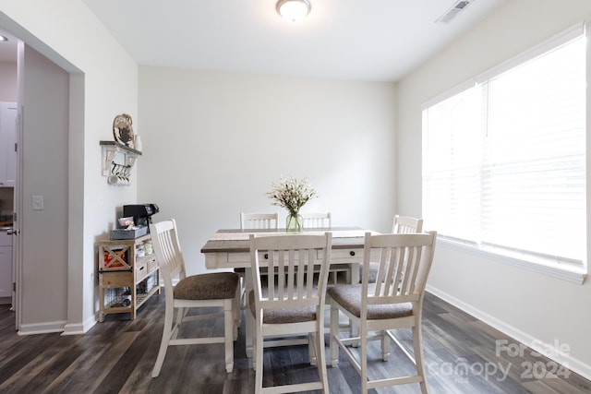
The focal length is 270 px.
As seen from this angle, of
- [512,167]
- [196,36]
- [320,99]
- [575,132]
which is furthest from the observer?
[320,99]

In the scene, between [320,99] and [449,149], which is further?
[320,99]

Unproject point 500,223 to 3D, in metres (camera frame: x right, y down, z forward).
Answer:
(1.81, 0.24, 2.38)

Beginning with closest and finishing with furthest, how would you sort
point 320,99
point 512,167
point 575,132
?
1. point 575,132
2. point 512,167
3. point 320,99

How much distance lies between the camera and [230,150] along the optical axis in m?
3.51

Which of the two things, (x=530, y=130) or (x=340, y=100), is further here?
(x=340, y=100)

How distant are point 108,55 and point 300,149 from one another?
229 cm

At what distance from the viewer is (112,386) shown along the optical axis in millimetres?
1668

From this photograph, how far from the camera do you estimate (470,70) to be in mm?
2662

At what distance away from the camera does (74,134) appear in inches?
90.2

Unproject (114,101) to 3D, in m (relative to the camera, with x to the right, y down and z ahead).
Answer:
(-1.88, -1.00, 2.82)

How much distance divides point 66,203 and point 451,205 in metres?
3.71

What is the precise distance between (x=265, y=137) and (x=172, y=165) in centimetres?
124

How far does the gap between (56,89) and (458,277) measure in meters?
4.17

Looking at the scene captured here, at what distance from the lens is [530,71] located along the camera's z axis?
213cm

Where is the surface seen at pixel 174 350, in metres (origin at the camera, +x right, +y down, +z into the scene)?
(-0.92, 1.17, 2.05)

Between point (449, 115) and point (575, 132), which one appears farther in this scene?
point (449, 115)

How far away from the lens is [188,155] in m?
3.43

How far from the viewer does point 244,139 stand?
11.6 ft

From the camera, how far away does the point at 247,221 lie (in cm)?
317

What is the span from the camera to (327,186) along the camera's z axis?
373 centimetres

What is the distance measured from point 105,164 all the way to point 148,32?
1.37 meters

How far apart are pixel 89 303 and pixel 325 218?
236 cm
